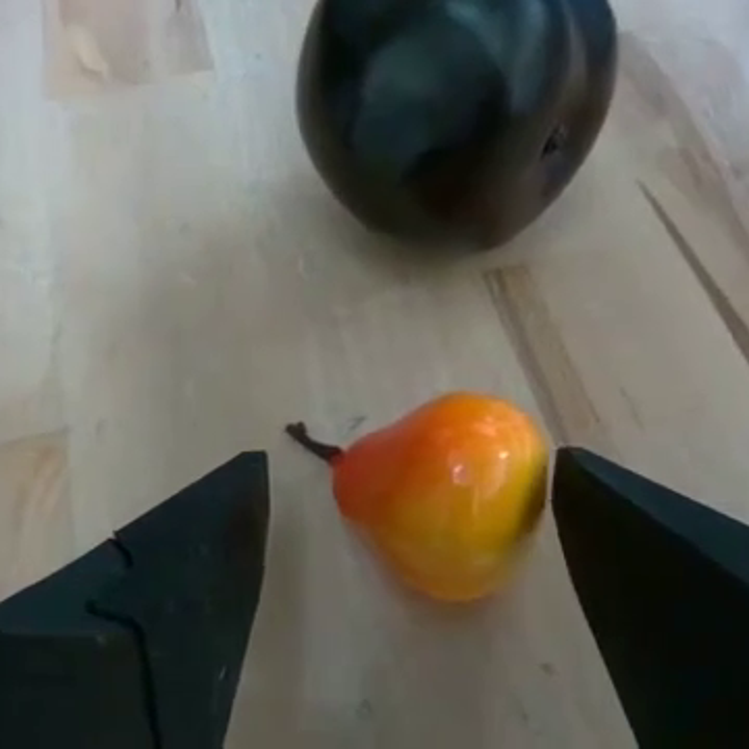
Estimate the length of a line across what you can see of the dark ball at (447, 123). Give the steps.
True span ≈ 5.5 cm
Endpoints: (300, 123), (602, 123)
Span in the image = 602 − 300 = 302 px
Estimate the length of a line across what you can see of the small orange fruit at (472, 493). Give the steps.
True span ≈ 3.1 cm
Endpoints: (350, 518), (546, 479)
Span in the image = √((546 − 350)² + (518 − 479)²) = 200 px
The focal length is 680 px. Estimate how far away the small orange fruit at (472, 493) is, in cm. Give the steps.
Distance from the camera = focal length × true span ÷ span in the image = 680 × 3.1 ÷ 200 = 10.5 cm
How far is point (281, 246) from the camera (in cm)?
15.0
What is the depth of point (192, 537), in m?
0.07
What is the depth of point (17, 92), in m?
0.18
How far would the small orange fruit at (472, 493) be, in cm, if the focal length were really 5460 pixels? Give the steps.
Distance from the camera = focal length × true span ÷ span in the image = 5460 × 3.1 ÷ 200 = 84.6 cm
